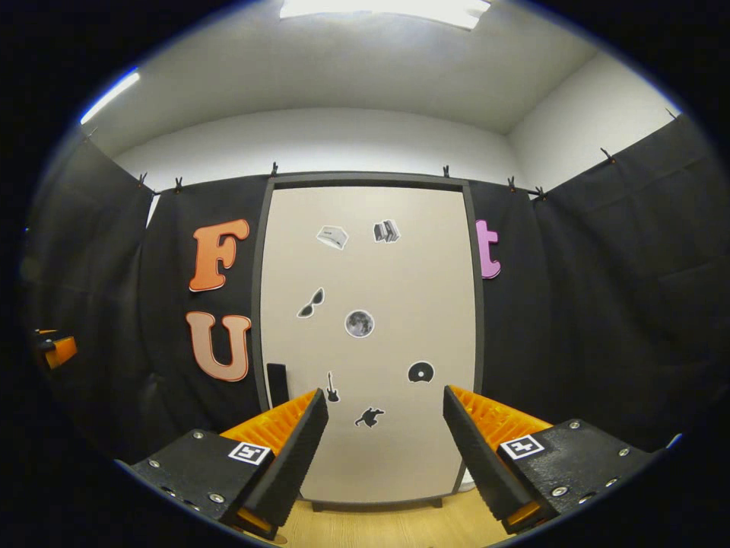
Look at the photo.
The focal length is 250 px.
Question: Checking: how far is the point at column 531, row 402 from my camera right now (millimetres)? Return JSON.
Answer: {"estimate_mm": 769}

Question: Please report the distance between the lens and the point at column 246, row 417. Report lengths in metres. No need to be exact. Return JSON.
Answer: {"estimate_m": 0.76}

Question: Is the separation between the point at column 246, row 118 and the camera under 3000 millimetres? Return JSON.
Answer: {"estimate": true}

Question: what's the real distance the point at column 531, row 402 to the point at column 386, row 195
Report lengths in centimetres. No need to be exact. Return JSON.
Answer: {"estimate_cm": 113}

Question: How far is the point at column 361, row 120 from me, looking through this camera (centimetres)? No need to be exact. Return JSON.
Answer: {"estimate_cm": 152}

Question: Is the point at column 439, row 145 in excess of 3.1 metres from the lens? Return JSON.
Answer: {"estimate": false}

